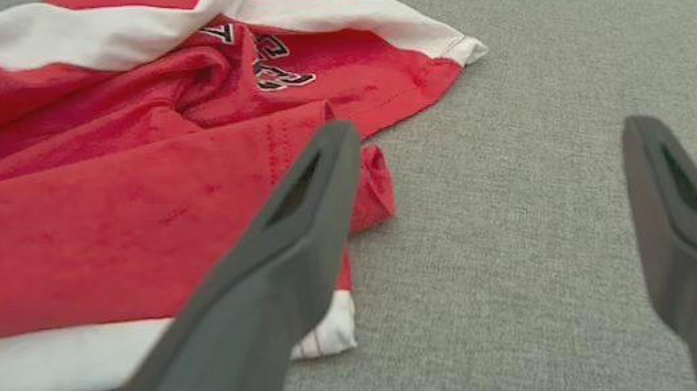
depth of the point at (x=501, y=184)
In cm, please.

26.2

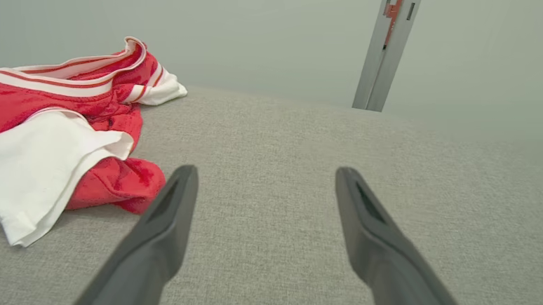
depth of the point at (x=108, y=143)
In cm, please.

26.1

